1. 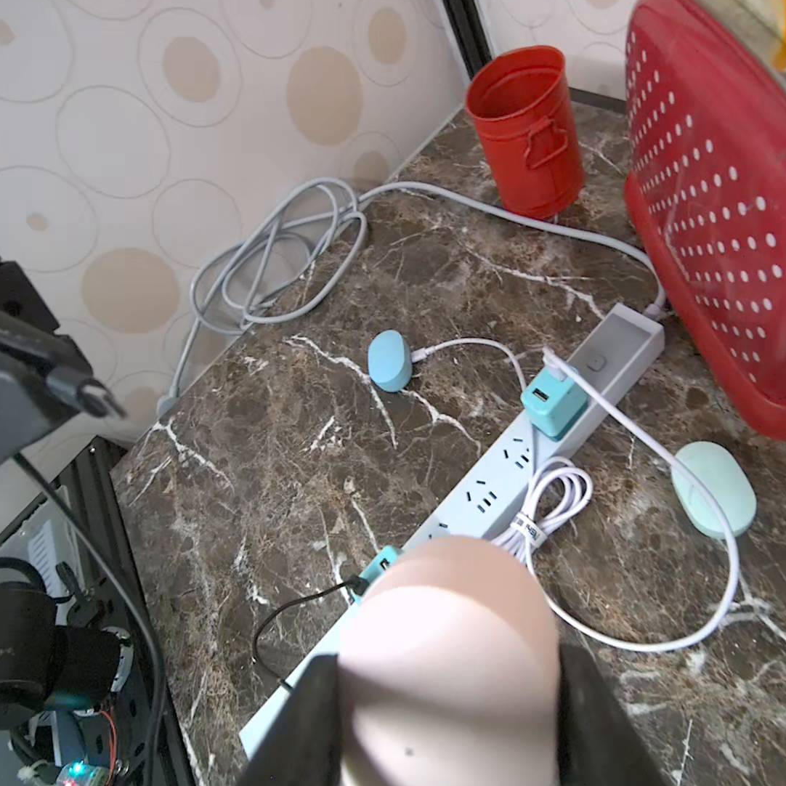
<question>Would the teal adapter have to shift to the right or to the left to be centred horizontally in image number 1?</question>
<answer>Left.</answer>
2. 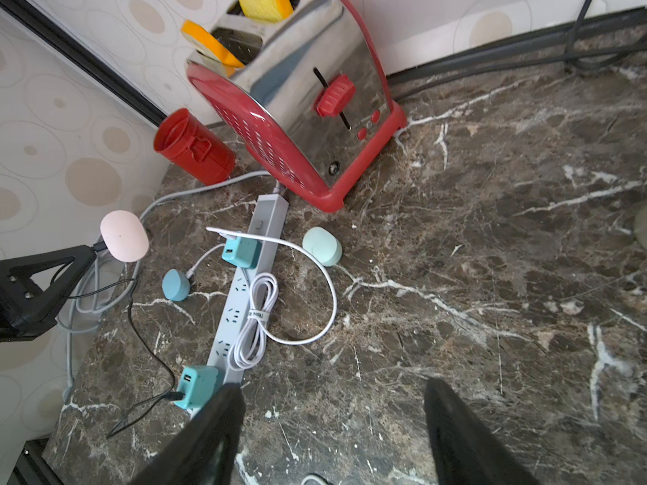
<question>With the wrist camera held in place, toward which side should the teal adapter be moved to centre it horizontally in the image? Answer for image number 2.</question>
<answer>Right.</answer>
